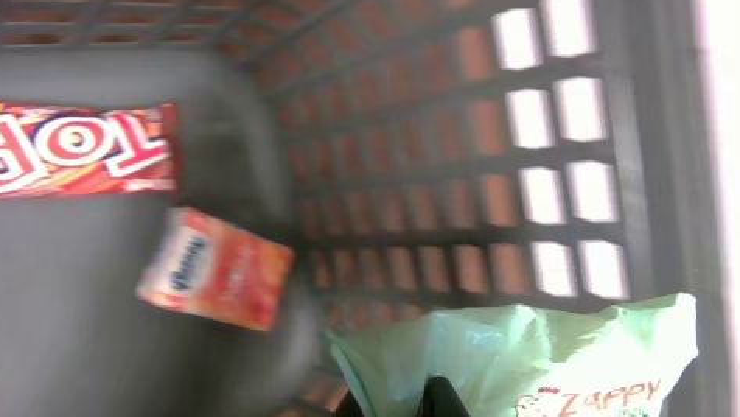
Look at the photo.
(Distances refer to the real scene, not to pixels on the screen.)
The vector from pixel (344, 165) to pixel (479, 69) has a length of 10.4 cm.
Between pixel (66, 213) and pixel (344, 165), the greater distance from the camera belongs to pixel (344, 165).
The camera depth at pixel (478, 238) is 25.7 cm.
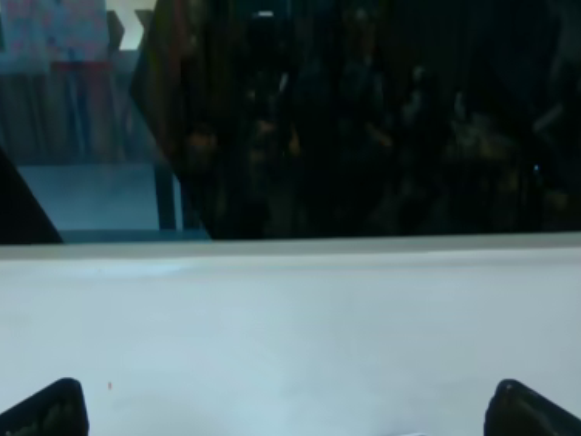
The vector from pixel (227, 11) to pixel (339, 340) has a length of 47.5 cm.
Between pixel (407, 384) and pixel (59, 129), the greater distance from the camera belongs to pixel (407, 384).
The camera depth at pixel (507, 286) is 72.6 cm.
